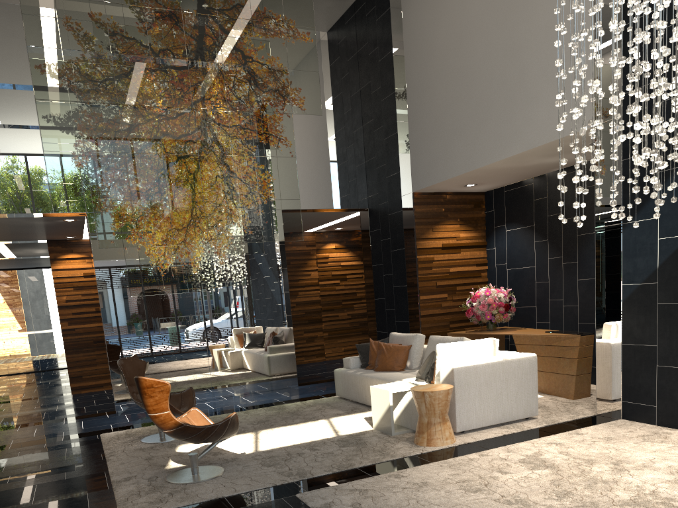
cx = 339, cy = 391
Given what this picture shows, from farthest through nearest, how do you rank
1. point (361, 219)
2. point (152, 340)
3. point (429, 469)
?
point (361, 219)
point (152, 340)
point (429, 469)

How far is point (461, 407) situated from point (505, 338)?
12.5 ft

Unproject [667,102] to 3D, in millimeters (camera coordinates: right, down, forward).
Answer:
(2724, -2395, 4730)

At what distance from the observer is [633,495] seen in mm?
3653

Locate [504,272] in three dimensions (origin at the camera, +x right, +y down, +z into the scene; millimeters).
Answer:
(2507, -1788, 8631)

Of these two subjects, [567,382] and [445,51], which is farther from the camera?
[445,51]

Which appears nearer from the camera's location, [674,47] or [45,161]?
[674,47]

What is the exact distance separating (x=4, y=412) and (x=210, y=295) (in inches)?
155

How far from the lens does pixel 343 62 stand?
9.02m

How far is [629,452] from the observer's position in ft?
14.8

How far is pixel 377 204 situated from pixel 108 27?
4.34 m

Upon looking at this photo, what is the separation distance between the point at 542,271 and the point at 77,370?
823 cm

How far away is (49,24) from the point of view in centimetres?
654

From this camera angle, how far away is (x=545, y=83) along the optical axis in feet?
19.2

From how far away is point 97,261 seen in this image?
7875mm

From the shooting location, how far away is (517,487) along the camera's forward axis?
3.97m

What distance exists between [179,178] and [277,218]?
1.38 m

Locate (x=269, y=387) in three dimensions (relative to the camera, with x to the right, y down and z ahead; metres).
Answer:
(-1.12, -0.06, 9.13)

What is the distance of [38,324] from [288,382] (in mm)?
9986

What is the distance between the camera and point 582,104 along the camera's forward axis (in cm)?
401

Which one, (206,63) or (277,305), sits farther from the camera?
(277,305)

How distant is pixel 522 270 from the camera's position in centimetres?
828

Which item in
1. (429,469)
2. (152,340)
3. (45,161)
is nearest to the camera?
(429,469)
